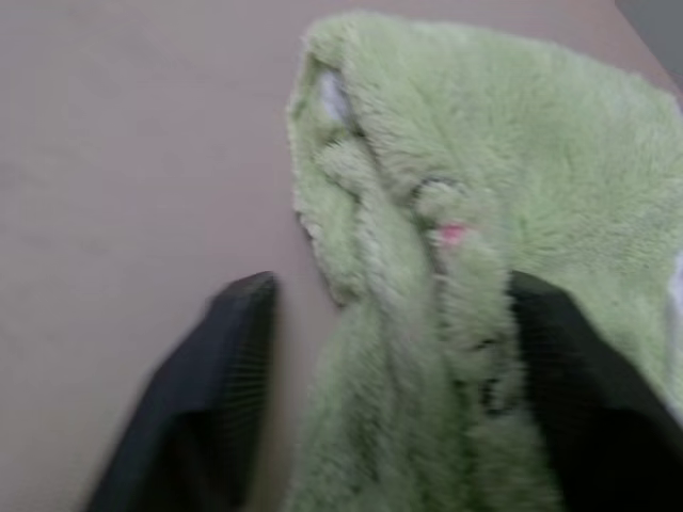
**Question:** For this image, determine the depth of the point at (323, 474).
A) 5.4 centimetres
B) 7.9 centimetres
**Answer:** B

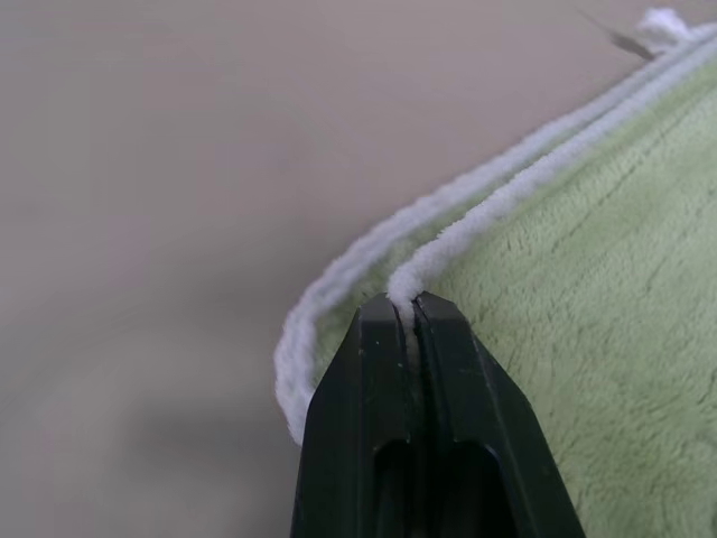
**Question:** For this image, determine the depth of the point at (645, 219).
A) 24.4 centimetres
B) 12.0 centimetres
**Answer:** B

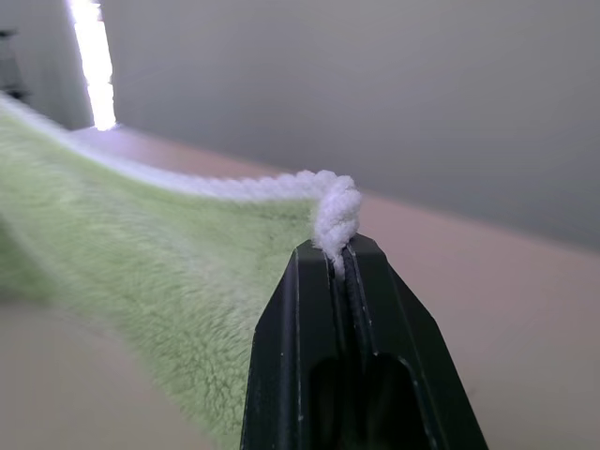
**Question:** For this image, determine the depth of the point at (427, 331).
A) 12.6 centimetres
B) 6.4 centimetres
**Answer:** B

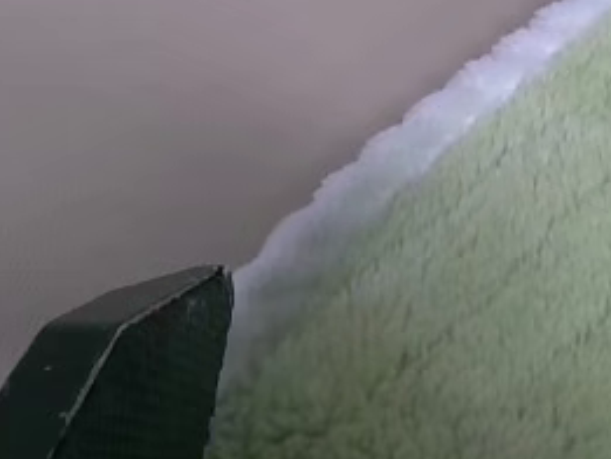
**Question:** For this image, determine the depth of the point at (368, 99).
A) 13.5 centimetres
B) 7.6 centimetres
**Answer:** A

